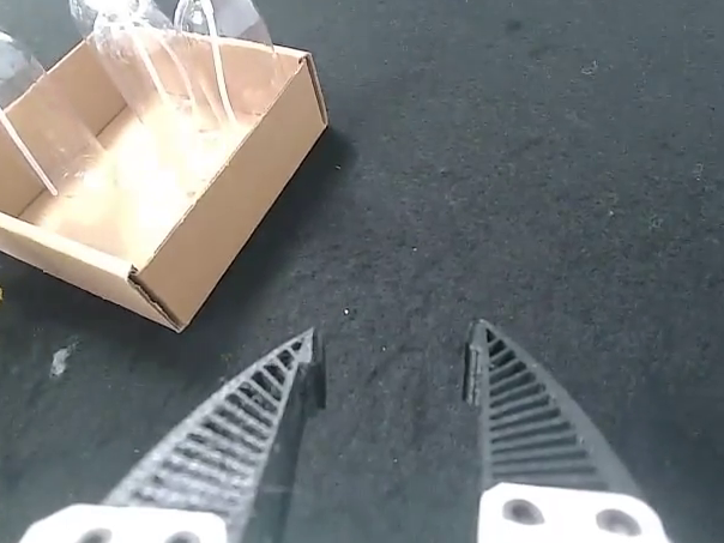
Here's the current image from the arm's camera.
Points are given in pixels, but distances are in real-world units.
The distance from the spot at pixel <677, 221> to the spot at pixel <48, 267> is 29.8 cm.
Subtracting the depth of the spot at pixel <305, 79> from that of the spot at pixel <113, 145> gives 4.6 cm.
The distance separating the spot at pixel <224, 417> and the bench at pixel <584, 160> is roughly 22.7 cm.
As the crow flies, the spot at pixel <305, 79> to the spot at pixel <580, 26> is 16.6 cm.
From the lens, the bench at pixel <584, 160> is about 26.5 cm away.
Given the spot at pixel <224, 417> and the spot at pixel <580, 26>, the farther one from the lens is the spot at pixel <580, 26>.
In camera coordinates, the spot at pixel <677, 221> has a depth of 24.0 cm.
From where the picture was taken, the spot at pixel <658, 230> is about 23.9 cm away.
